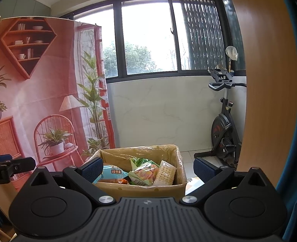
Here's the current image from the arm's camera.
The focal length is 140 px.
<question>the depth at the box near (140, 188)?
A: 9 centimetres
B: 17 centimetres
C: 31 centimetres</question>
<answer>C</answer>
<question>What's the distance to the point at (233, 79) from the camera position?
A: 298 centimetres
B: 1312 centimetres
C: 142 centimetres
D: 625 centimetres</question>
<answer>C</answer>
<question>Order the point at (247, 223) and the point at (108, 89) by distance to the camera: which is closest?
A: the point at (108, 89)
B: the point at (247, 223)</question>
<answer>B</answer>
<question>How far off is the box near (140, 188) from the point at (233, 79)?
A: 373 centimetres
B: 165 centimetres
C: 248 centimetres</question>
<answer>B</answer>
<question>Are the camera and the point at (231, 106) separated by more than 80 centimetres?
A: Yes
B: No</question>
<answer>A</answer>
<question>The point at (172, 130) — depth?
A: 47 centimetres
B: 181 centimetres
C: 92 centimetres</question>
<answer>B</answer>
